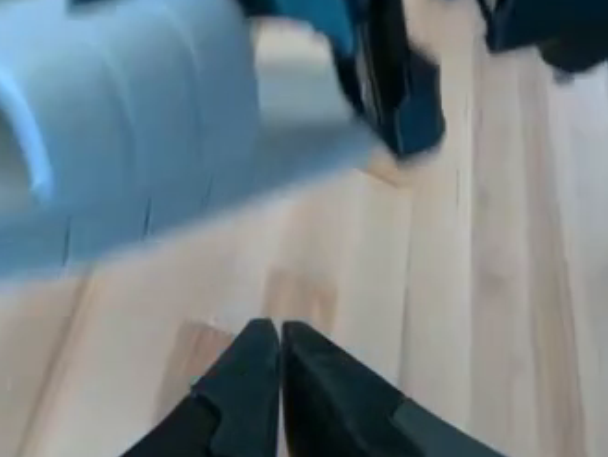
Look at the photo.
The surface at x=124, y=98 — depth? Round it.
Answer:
6 inches
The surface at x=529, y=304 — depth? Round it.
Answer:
16 inches
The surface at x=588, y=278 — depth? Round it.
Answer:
17 inches
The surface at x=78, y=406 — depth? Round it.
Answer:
11 inches
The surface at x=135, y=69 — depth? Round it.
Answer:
6 inches
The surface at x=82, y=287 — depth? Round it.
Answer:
12 inches
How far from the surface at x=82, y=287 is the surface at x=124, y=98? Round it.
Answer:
7 inches
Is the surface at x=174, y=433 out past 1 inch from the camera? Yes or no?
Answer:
yes
